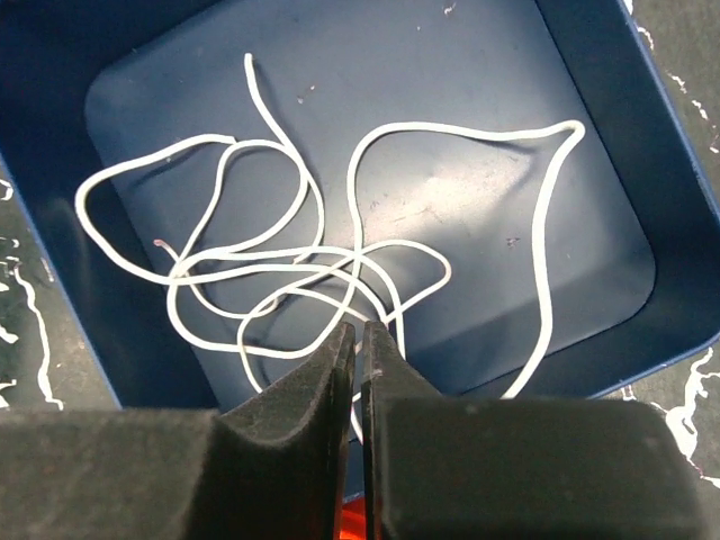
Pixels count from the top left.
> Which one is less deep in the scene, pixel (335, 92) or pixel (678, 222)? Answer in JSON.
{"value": "pixel (678, 222)"}
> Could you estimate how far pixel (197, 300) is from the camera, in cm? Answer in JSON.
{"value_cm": 20.4}
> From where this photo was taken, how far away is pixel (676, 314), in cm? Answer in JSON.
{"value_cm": 15.1}
